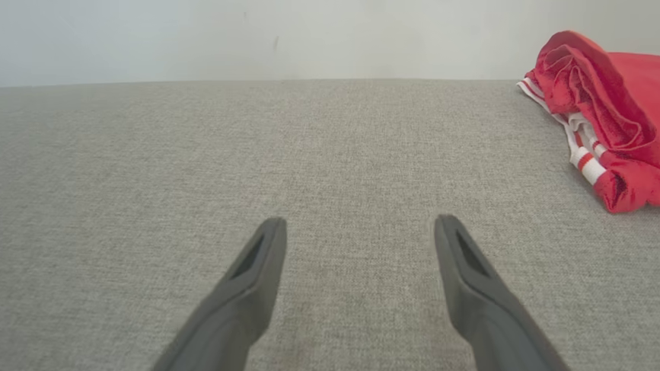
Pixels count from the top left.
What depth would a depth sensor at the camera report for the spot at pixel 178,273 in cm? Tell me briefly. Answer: 15.0 centimetres, roughly.
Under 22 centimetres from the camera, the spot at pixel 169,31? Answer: No
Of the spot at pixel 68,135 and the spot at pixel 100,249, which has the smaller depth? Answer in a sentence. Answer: The spot at pixel 100,249 is the nearer one.
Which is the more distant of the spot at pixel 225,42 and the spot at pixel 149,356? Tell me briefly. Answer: the spot at pixel 225,42
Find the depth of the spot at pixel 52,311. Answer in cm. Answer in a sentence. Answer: That's 14.2 centimetres.
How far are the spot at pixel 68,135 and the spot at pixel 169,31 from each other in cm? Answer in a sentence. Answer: The distance is about 30.1 centimetres.
